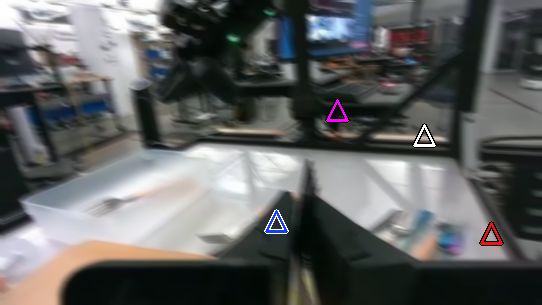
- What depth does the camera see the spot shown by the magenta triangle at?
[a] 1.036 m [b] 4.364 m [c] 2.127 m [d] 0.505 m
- a
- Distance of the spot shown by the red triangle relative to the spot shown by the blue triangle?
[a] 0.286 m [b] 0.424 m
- b
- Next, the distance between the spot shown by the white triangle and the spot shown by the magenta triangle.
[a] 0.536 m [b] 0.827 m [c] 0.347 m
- c
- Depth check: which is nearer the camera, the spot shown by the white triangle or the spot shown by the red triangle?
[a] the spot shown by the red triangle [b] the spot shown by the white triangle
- a
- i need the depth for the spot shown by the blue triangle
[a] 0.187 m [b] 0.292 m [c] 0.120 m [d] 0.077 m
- d
